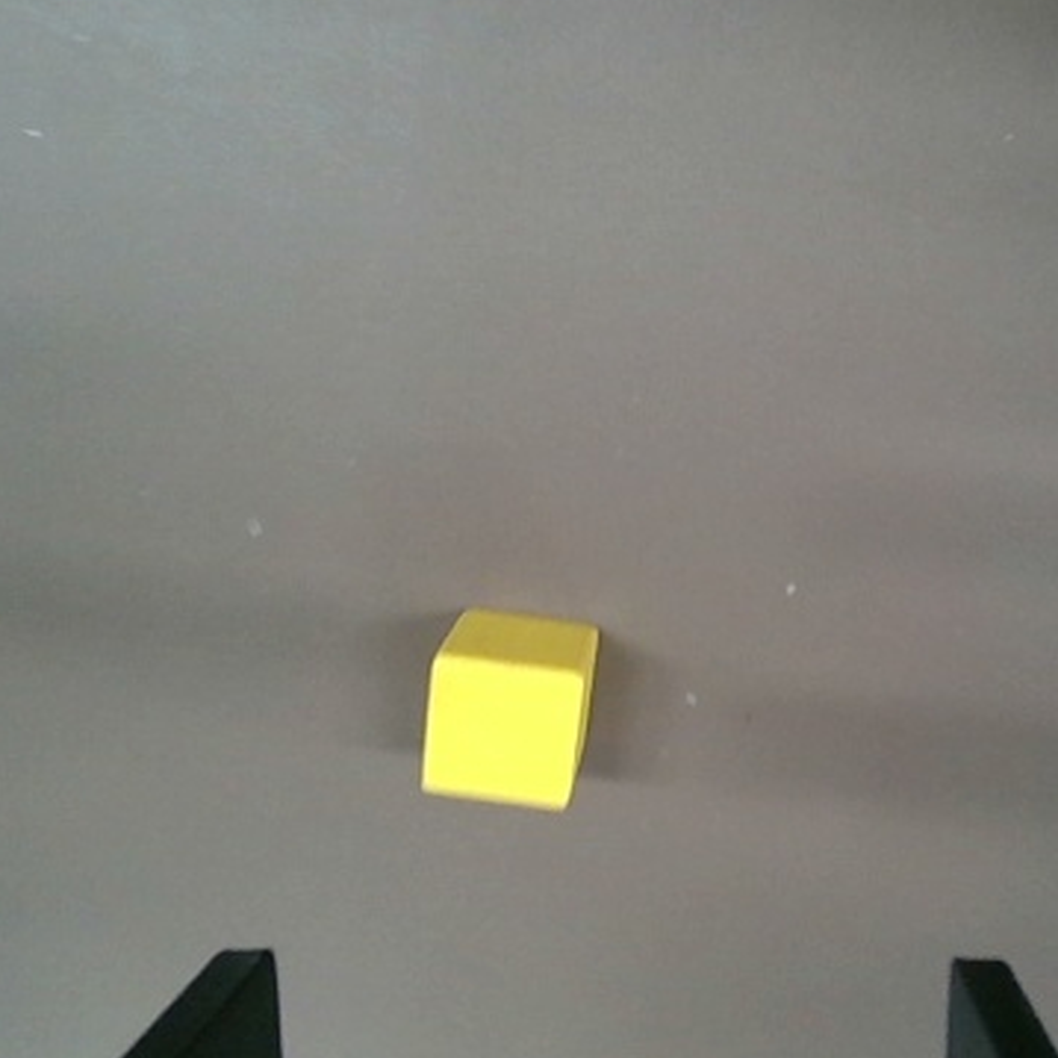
Q: Give me the width of the yellow block, please. No need to be exact. Reply in plain English.
A: It's about 5 cm across.
